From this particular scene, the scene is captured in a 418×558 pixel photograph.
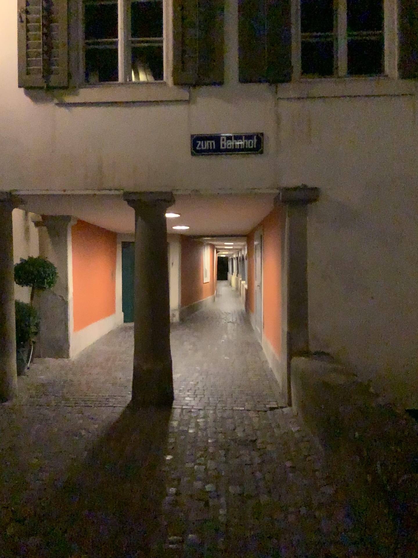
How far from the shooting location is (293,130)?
478 cm

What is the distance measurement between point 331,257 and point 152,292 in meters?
1.90

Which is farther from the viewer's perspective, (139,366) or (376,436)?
(139,366)

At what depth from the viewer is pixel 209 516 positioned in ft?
9.05

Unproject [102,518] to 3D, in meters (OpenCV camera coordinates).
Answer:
(-0.62, 1.45, 2.71)

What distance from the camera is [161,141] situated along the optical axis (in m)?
4.80

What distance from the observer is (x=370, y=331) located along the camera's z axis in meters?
4.71

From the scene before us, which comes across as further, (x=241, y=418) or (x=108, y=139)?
(x=108, y=139)

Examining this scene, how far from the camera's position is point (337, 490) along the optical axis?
2.91 meters

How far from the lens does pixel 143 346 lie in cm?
489

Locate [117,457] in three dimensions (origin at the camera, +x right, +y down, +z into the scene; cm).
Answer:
(-69, 142, 353)

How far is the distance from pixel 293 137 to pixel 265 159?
14.7 inches

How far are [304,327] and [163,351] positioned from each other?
1510 millimetres

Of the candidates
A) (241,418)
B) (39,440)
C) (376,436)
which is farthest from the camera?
(241,418)

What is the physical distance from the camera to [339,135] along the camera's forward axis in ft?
15.7

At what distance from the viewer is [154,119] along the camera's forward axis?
4.80 metres

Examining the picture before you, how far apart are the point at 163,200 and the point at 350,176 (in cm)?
197

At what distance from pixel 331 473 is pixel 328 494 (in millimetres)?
180

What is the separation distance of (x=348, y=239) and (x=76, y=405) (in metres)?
3.26

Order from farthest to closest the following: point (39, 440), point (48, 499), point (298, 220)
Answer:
point (298, 220) > point (39, 440) > point (48, 499)

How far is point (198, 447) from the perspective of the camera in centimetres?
374

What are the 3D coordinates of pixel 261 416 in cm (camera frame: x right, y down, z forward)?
(51, 139, 446)
